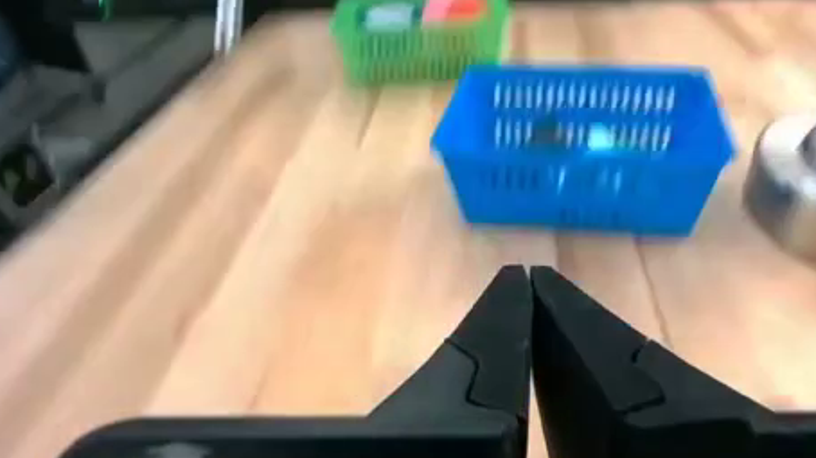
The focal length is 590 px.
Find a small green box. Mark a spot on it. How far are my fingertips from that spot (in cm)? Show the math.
Where the fingertips would meet: pixel (541, 300), depth ~ 10.9 cm
Small green box: pixel (401, 47), depth ~ 50.6 cm
Ahead = object depth - fingertip depth = 50.6 - 10.9 = 39.7 cm
Right of the fingertips ~ -8.3 cm
Down from the fingertips ~ -15.2 cm
Straight-line distance = sqrt(ahead**2 + right**2 + down**2) = sqrt(39.7**2 + (-8.3)**2 + (-15.2)**2) = 43.3 cm
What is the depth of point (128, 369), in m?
0.273
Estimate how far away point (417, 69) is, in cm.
52.1
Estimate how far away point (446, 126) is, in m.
0.329
